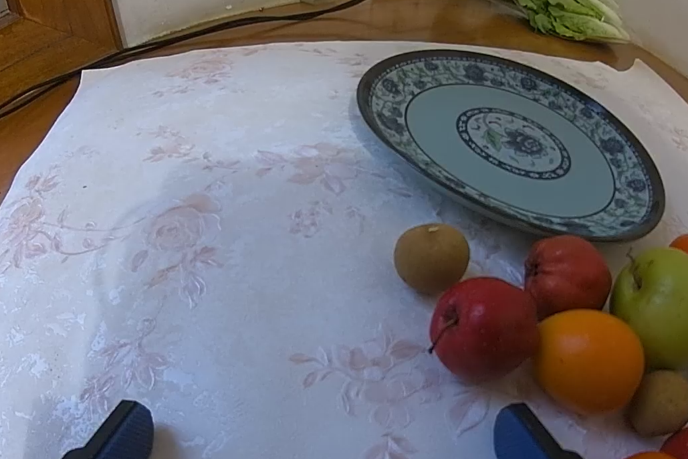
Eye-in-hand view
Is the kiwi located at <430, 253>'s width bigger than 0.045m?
no
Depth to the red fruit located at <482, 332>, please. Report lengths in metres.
0.102
